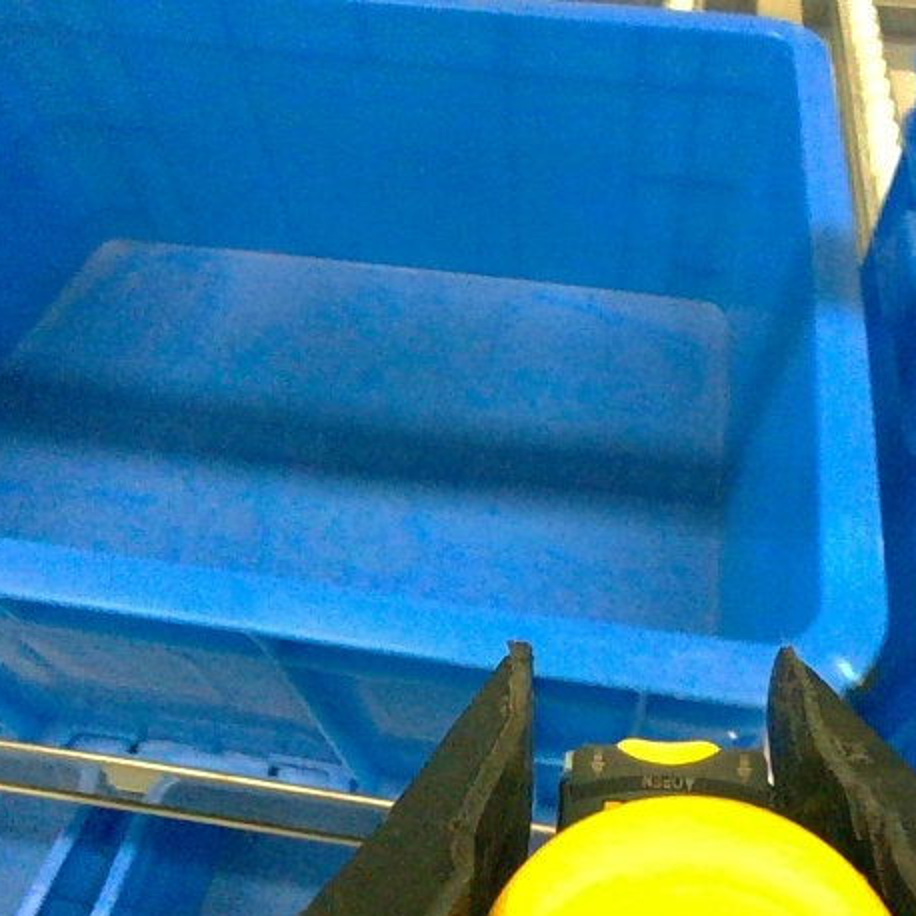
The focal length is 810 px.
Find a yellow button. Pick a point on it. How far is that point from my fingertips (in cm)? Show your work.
Where the fingertips would meet: at (652, 675), depth ~ 10.1 cm
Yellow button: at (675, 897), depth ~ 6.4 cm
Ahead = object depth - fingertip depth = 6.4 - 10.1 = -3.7 cm
Right of the fingertips ~ -0.1 cm
Down from the fingertips ~ 1.0 cm
Total distance = sqrt(ahead**2 + right**2 + down**2) = sqrt((-3.7)**2 + (-0.1)**2 + 1.0**2) = 3.8 cm
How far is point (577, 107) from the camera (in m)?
0.400
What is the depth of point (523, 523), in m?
0.400
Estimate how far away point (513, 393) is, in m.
0.450
